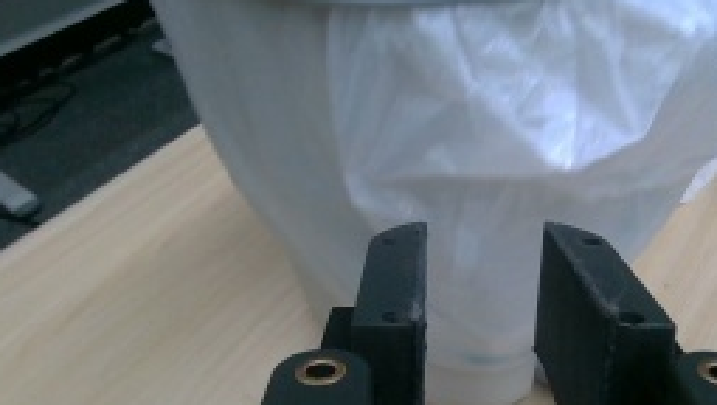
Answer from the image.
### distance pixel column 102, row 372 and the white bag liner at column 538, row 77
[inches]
It comes to 13.6 in.

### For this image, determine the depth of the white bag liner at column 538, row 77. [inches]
Depth: 6.5 in.

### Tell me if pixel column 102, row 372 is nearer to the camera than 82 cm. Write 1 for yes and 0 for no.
1

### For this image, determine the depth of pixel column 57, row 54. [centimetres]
221.8 cm from the camera.

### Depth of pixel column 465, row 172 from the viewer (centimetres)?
Its depth is about 17.7 cm.

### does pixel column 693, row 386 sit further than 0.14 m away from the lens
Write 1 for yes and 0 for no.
0

